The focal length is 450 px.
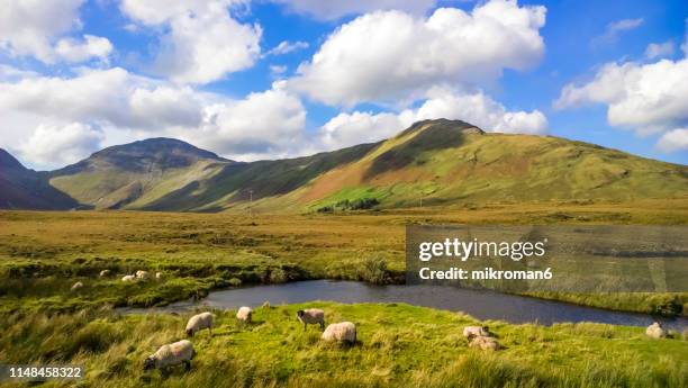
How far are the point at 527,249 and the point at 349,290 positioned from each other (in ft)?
55.6

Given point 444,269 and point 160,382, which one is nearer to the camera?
point 160,382

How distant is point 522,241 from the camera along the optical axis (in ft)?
141

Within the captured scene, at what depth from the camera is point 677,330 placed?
28.7 m

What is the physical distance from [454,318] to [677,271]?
2876cm

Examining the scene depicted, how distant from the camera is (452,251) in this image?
5200cm

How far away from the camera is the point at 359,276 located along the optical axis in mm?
49000

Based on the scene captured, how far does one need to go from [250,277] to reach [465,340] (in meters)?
30.5

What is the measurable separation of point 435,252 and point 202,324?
36.2 metres

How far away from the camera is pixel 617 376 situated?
823 cm

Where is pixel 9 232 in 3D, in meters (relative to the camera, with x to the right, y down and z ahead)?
(-55.90, 6.39, 75.06)

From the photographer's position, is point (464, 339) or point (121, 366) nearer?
point (121, 366)

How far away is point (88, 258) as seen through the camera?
1909 inches

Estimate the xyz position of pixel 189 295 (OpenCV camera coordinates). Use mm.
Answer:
(-12962, 8484, 37656)

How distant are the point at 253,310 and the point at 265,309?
3.42ft

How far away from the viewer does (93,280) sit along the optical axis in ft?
127

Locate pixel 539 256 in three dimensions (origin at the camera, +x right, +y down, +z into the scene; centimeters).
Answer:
(1851, 598, 4262)

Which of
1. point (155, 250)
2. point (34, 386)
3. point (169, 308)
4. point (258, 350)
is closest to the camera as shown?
point (34, 386)

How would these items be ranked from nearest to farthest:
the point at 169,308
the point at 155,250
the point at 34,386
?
the point at 34,386, the point at 169,308, the point at 155,250

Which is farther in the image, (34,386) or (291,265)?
(291,265)

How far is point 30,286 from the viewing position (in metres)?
33.8

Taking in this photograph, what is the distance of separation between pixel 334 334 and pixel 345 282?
2912 cm

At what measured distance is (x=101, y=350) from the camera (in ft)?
41.1
